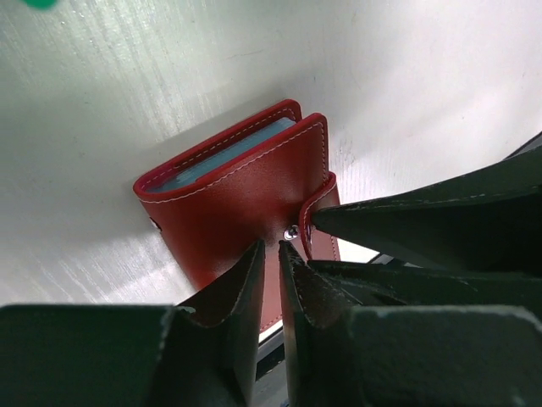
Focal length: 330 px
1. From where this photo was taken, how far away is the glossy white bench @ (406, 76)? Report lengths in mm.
175
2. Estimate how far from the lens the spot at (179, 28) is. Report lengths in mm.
102
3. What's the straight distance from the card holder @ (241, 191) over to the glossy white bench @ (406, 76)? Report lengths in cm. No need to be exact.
11
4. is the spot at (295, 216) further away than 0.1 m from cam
Yes
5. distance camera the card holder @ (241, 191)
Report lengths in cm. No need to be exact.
13
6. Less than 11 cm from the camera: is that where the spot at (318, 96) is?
No
